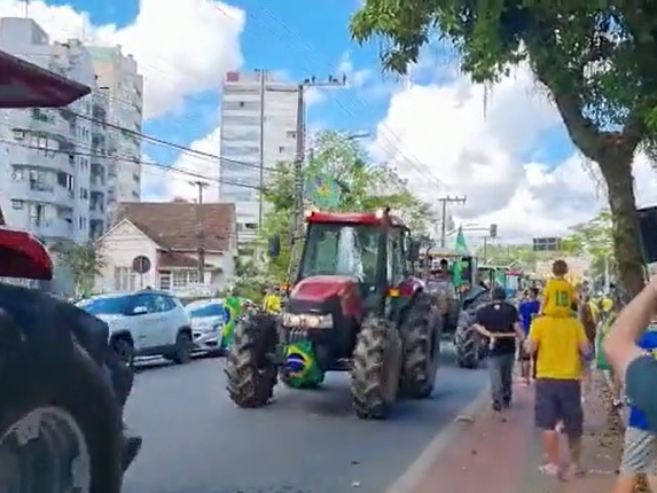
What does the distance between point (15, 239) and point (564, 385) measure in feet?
21.2

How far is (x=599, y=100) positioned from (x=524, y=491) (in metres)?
3.80

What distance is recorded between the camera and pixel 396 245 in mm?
16153

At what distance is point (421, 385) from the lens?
16.2 m

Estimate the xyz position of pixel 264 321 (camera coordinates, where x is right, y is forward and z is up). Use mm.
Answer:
(-867, 15038, -1014)

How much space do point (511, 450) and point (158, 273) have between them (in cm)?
5388

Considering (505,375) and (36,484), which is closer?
(36,484)

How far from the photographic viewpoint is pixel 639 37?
8.26 metres

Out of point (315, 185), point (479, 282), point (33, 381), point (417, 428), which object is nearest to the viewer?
point (33, 381)

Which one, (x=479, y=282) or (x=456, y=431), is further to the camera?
(x=479, y=282)

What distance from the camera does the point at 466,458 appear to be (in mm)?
11106

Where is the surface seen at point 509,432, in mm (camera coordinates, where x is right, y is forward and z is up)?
(2087, 12905, -2148)

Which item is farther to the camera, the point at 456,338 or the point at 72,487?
the point at 456,338

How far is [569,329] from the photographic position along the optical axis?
1006cm

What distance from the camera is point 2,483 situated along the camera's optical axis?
4098 millimetres

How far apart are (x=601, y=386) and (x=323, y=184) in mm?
24062

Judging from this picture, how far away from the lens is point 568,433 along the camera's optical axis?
9857 millimetres

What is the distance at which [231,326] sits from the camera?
22.8m

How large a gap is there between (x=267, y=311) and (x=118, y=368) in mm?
10958

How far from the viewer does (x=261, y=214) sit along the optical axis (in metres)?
48.8

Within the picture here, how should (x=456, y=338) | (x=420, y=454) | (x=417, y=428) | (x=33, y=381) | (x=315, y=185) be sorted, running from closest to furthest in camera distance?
(x=33, y=381)
(x=420, y=454)
(x=417, y=428)
(x=456, y=338)
(x=315, y=185)

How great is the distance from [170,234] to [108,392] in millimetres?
64906

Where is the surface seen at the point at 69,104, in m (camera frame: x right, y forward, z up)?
(-1.18, 5.07, 0.65)
